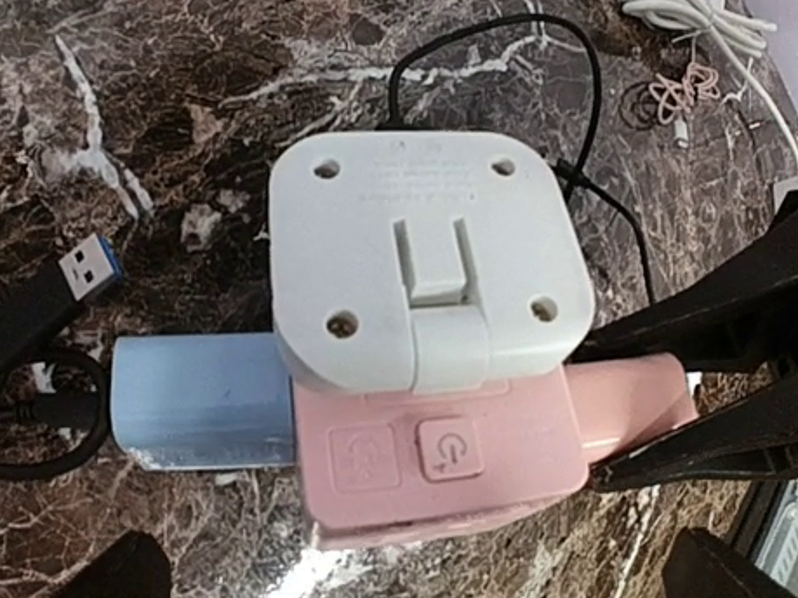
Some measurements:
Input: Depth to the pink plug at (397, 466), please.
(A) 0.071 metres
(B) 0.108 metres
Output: (B) 0.108 metres
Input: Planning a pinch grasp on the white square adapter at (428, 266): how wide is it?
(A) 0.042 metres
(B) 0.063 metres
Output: (B) 0.063 metres
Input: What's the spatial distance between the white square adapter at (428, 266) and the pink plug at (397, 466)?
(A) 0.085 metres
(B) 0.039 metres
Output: (B) 0.039 metres
